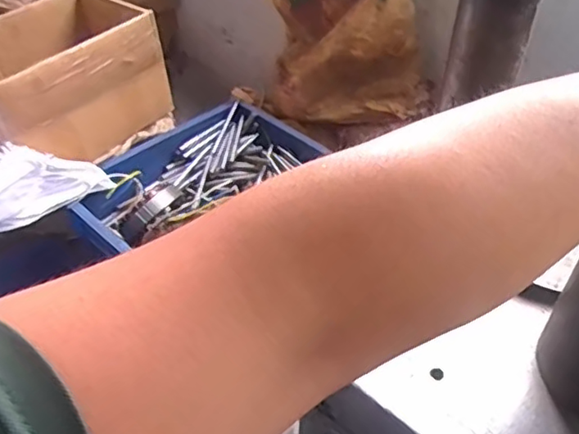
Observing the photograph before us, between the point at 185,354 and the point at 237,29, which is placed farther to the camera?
the point at 237,29

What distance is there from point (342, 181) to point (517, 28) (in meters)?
0.321

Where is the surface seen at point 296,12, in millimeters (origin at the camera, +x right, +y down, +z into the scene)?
(18, -455, 1278)

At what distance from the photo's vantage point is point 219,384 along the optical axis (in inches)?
7.53

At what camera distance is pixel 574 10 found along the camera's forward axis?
0.970 metres

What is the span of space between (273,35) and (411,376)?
1349 mm

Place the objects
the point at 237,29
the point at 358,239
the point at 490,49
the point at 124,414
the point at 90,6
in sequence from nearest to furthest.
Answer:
the point at 124,414
the point at 358,239
the point at 490,49
the point at 90,6
the point at 237,29

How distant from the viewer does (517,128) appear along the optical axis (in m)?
0.226

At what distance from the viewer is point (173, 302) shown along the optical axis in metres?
0.195

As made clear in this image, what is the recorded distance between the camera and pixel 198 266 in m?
0.201

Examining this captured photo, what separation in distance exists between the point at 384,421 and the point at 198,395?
0.480 m

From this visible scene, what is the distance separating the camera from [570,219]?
0.230 meters

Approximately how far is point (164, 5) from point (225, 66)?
0.235 m

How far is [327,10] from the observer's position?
1.158 meters

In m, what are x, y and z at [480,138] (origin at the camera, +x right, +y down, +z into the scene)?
(0.076, -0.031, 0.223)

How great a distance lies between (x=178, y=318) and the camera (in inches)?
7.65

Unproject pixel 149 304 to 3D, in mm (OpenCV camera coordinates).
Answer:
(-44, 28, 195)

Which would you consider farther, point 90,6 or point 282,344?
point 90,6

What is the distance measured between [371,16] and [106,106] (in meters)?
0.507

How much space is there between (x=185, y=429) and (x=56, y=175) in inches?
32.33

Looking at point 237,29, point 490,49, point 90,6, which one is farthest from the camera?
point 237,29

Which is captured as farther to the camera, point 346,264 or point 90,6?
point 90,6

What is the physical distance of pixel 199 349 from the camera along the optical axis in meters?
0.192
